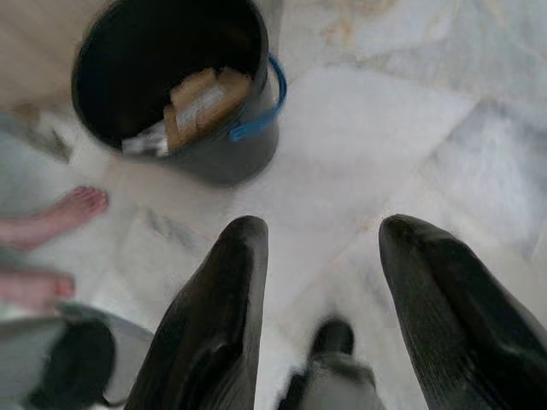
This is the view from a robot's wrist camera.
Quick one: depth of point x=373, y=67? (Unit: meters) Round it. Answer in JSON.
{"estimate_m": 0.70}
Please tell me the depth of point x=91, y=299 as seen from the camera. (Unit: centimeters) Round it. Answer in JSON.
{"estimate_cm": 73}
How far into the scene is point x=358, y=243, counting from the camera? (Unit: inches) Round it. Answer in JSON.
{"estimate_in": 25}
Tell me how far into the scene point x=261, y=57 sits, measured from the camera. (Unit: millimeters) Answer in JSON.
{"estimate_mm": 435}
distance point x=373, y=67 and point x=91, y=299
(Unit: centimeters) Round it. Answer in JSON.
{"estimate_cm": 76}
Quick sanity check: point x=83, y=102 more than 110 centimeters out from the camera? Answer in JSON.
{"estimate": false}
